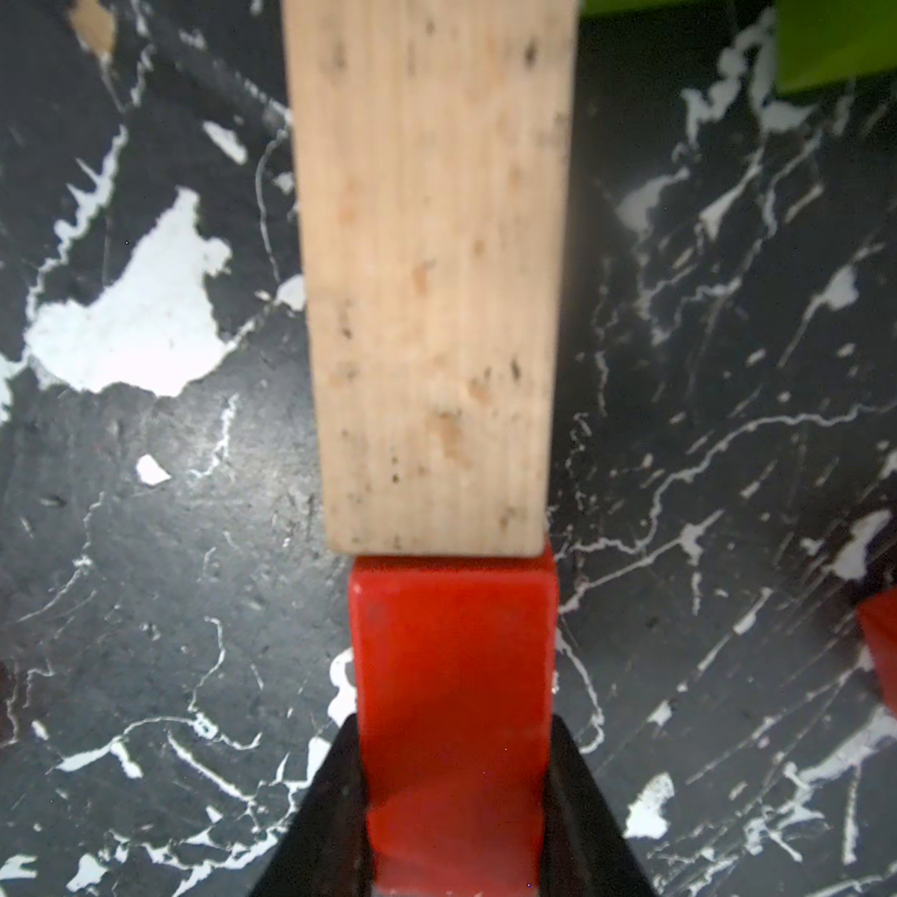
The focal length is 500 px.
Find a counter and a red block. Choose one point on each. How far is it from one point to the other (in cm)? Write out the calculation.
Counter: at (75, 504), depth ≈ 9.4 cm
Red block: at (453, 644), depth ≈ 6.5 cm
Offset across the image ≈ 7.3 cm
Depth offset = 9.4 - 6.5 = 2.9 cm
Straight-line distance = √(offset across the image² + depth offset²) = √(7.3² + 2.9²) = 7.9 cm
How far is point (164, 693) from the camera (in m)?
0.107
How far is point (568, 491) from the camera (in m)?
0.092
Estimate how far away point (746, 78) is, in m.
0.073
